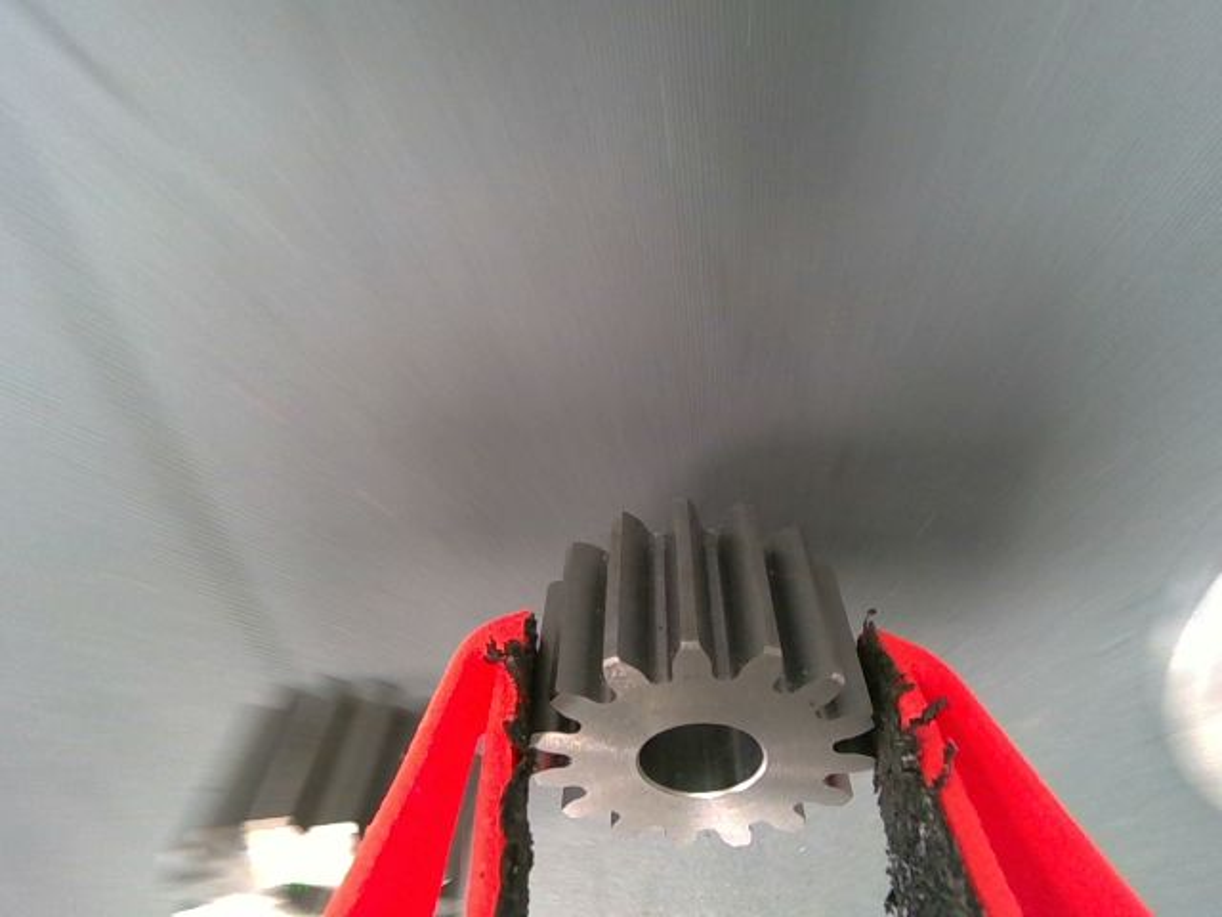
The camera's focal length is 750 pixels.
Width of the larger gear greater than 8 centimeters? (yes/no) Answer: no
